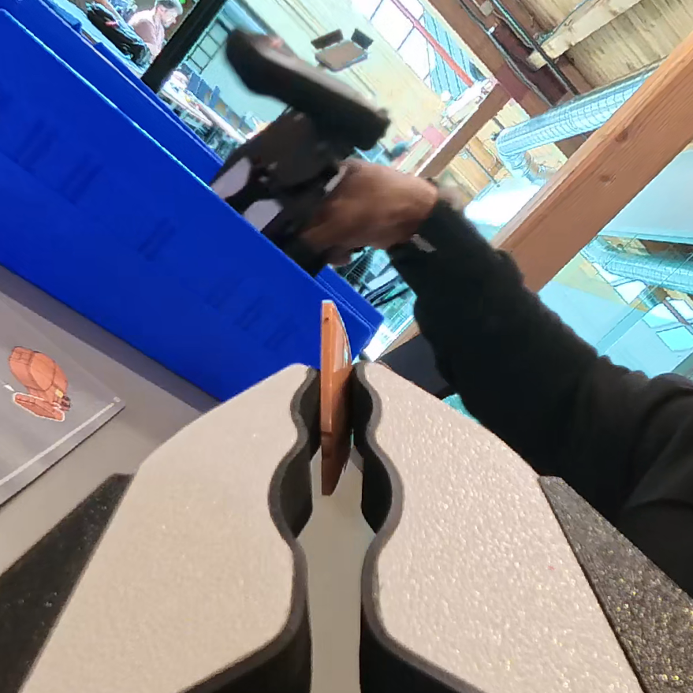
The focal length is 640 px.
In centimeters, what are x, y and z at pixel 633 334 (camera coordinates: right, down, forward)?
(225.7, -6.9, 506.7)

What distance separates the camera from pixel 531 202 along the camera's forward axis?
198.5 cm

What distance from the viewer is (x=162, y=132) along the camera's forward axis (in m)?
0.520

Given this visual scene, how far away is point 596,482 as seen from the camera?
0.486m

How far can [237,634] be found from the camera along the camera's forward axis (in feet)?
0.220

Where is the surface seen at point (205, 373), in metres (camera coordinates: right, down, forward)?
(-0.090, 0.019, 0.404)

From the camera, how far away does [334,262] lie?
20.32 inches

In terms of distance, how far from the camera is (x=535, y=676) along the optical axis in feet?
0.207

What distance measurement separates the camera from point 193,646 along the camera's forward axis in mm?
66

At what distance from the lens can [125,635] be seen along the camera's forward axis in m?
0.067

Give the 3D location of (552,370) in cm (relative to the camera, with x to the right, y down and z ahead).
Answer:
(16.7, 2.1, 51.8)

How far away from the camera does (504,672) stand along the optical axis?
0.208ft
